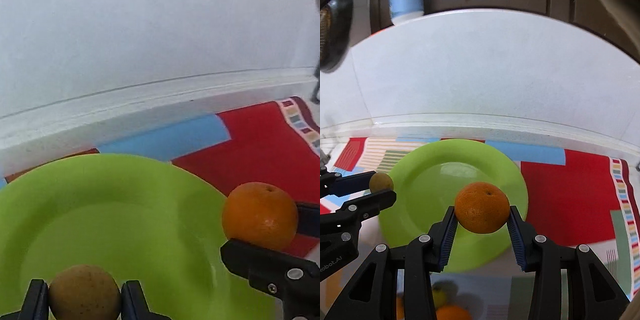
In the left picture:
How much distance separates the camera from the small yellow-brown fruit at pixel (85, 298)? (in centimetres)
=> About 9.4 cm
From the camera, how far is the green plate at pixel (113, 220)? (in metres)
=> About 0.231 m
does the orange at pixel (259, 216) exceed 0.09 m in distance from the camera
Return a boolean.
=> True
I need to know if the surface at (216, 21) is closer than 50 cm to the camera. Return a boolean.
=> True
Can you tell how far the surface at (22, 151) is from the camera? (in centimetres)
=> About 23.3 cm
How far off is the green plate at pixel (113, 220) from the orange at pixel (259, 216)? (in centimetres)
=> About 12.0 cm
